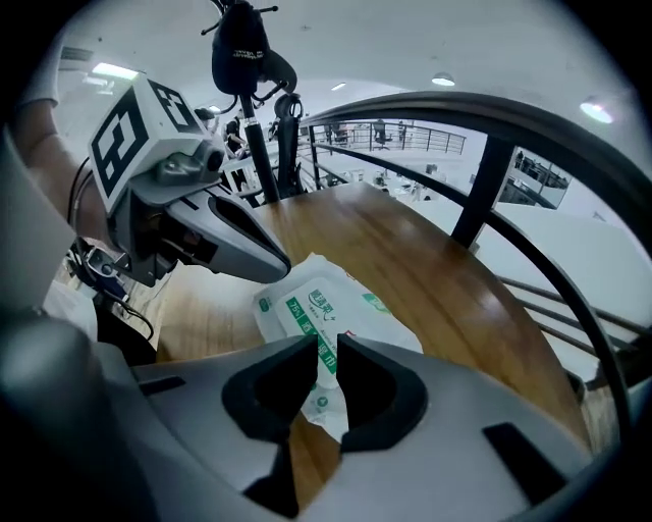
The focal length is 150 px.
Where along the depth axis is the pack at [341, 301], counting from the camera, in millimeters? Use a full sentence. From the lens, the pack at [341, 301] is about 154 millimeters away.
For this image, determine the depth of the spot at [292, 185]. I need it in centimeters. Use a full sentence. The distance between the lens and the spot at [292, 185] is 104.3 centimeters.
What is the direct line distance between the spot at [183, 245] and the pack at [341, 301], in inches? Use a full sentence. As the crow flies, the spot at [183, 245] to the pack at [341, 301] is 5.7 inches.
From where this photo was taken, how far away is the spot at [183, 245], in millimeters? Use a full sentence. The camera sees the spot at [183, 245] at a depth of 88 millimeters.
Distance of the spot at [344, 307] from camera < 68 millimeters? No
